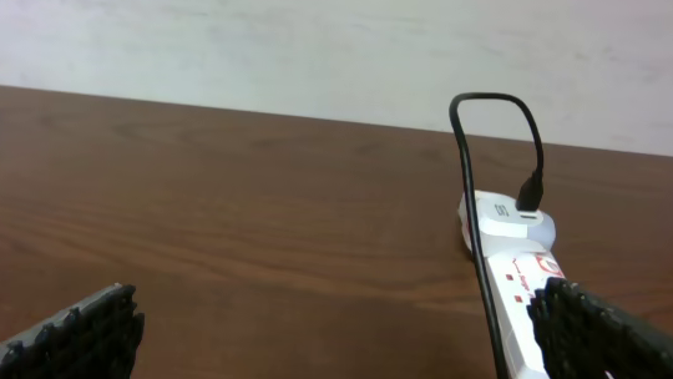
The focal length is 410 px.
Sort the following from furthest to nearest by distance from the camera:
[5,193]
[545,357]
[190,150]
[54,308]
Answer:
1. [190,150]
2. [5,193]
3. [54,308]
4. [545,357]

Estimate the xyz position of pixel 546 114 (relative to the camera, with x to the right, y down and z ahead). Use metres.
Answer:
(0.303, -0.109, 0.584)

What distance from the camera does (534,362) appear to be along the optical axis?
258 millimetres

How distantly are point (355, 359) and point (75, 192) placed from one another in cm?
33.1

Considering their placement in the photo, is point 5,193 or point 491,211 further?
point 5,193

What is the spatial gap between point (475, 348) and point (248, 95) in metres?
0.469

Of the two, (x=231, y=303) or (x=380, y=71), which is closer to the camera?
(x=231, y=303)

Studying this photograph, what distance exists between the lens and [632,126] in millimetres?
583

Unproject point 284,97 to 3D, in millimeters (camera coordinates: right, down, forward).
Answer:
(-78, -138, 604)

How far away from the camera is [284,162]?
48.8 cm

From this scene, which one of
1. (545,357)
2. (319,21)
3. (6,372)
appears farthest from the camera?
(319,21)

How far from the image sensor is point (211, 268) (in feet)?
1.084

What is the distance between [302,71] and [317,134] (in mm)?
97

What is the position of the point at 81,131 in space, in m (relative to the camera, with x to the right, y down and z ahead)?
(-0.338, -0.077, 0.523)

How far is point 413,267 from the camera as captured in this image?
34.9cm

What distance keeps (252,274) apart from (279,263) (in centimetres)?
2.5

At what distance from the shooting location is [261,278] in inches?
12.79

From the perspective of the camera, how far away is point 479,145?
566mm

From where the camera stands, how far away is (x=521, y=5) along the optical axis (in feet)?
1.679

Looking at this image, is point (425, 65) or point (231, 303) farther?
point (425, 65)

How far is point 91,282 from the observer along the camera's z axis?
1.013 ft

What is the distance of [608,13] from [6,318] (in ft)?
2.278

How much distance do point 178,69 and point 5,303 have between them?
1.326ft
